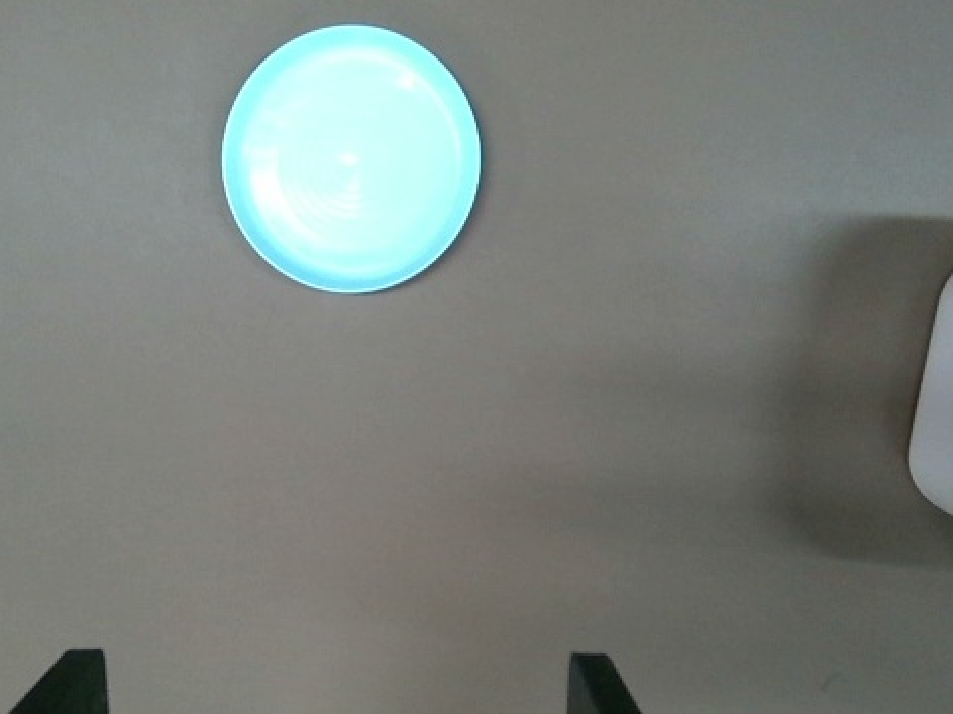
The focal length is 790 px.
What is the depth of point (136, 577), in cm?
64.1
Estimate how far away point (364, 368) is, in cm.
59.8
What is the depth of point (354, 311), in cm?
59.1
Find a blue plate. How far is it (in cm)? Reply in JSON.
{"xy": [350, 142], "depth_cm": 56.3}
